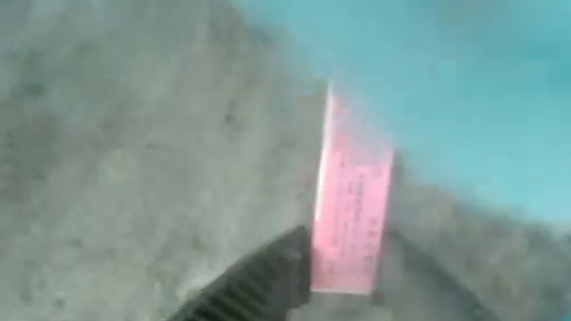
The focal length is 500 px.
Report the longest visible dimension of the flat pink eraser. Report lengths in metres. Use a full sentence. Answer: The longest side of the flat pink eraser is approximately 0.043 m.
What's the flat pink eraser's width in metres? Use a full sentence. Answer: For the flat pink eraser, the width is 0.017 m.
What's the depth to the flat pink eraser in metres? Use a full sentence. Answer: In camera coordinates, the flat pink eraser has a depth of 0.116 m.
